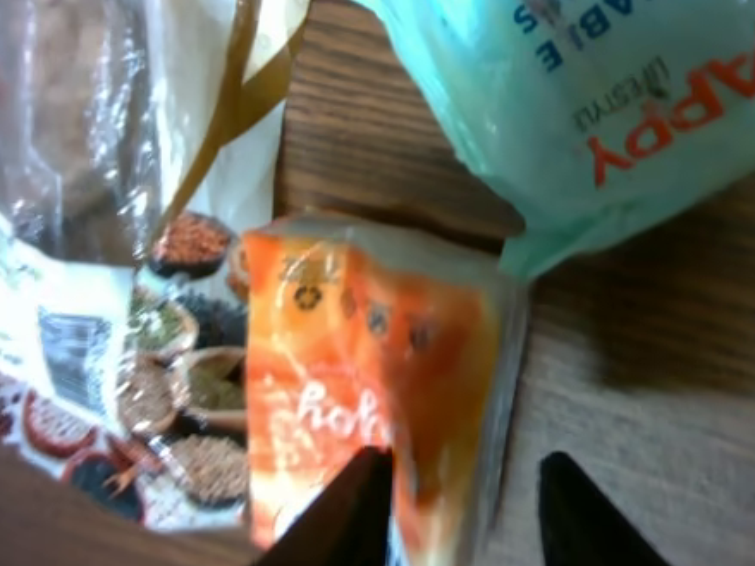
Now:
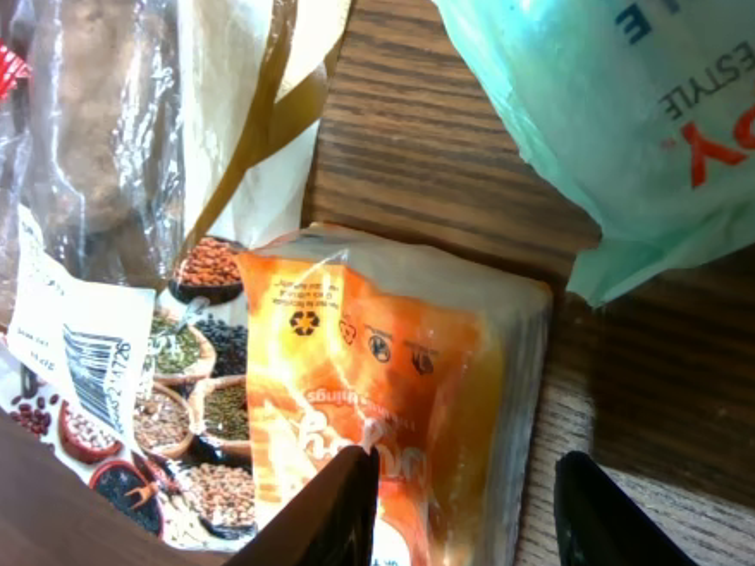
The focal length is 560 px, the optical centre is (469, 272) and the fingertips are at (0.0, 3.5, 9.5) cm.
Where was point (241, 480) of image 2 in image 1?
[229, 450]
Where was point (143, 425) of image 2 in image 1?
[127, 403]
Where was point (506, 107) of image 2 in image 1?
[444, 114]
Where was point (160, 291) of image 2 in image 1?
[139, 268]
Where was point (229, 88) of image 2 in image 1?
[200, 69]
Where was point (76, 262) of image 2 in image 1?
[52, 243]
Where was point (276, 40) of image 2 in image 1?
[241, 24]
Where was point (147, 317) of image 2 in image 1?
[126, 294]
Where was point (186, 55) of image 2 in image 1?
[156, 39]
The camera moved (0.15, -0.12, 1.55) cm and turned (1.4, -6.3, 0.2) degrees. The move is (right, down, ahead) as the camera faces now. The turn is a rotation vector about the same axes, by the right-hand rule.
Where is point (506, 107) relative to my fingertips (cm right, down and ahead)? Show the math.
Match in image 1: (444, 114)
Lens distortion: small
Without the rotation = (444, 114) rotated by (-1.4, 6.3, -0.2) degrees = (505, 129)
Disparity in y = 129 − 107 = 22 px
Pixels from centre = 129 − 272 = -143 px
Depth = (focal length × move down − pixels from centre × move ahead) ÷ disparity = (560 × (-0.12) − (-143) × 1.55) ÷ 22 = (-67.2 − (-221.65)) ÷ 22 = 154.45 ÷ 22 = 7.0 cm
Right of the camera = (x − centre x) × depth ÷ focal length = (506 − 469) × 7.0 ÷ 560 = 0.5 cm
Down from the camera = (y − centre y) × depth ÷ focal length = (107 − 272) × 7.0 ÷ 560 = -2.1 cm
Offset = (right, down, depth) − fingertips = (0.5, -2.1, 7.0) − (0.0, 3.5, 9.5) = (0.5, -5.6, -2.5) cm
Between the fingers? no
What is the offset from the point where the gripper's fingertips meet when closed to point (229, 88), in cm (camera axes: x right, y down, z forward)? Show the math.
Match in image 1: (200, 69)
Lens distortion: small
Without the rotation = (200, 69) rotated by (-1.4, 6.3, -0.2) degrees = (273, 94)
Disparity in x = 273 − 229 = 44 px
Pixels from centre = 273 − 469 = -196 px
Depth = (focal length × move right − pixels from centre × move ahead) ÷ disparity = (560 × 0.15 − (-196) × 1.55) ÷ 44 = (84 − (-303.8)) ÷ 44 = 387.8 ÷ 44 = 8.8 cm
Right of the camera = (x − centre x) × depth ÷ focal length = (229 − 469) × 8.8 ÷ 560 = -3.8 cm
Down from the camera = (y − centre y) × depth ÷ focal length = (88 − 272) × 8.8 ÷ 560 = -2.9 cm
Offset = (right, down, depth) − fingertips = (-3.8, -2.9, 8.8) − (0.0, 3.5, 9.5) = (-3.8, -6.4, -0.7) cm
Between the fingers? no
